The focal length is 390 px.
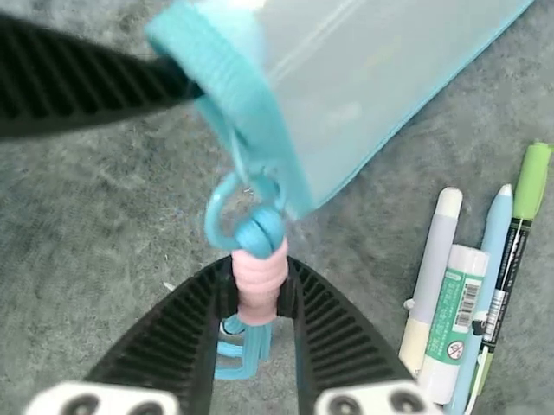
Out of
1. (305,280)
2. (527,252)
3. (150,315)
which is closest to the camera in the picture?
(150,315)

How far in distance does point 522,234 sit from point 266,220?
0.542ft

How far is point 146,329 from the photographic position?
9.3cm

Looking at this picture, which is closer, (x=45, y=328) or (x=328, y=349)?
(x=328, y=349)

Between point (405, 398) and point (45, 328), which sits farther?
point (45, 328)

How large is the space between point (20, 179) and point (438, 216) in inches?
8.21

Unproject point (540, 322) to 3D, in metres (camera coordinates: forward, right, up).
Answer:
(0.222, 0.145, -0.065)

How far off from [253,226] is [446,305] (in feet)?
0.45

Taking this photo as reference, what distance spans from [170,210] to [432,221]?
0.449 feet

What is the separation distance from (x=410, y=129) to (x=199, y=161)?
111 mm

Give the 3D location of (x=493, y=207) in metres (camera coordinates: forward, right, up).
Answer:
(0.211, 0.112, 0.000)

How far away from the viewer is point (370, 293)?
209 millimetres

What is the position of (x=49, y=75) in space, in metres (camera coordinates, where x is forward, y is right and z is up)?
(0.063, -0.038, 0.021)

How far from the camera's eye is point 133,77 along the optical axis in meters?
0.07

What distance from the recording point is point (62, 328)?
19.4cm

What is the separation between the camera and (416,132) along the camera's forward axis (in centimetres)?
20.7

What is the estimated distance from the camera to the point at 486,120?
0.691 feet

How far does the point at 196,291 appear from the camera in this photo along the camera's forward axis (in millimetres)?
112

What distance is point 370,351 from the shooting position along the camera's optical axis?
0.09 m

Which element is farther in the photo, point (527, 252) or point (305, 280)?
point (527, 252)

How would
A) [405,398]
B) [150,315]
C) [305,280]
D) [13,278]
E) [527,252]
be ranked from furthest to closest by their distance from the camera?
[527,252]
[13,278]
[305,280]
[150,315]
[405,398]

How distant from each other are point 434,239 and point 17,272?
209mm

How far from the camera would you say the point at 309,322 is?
10.3 centimetres
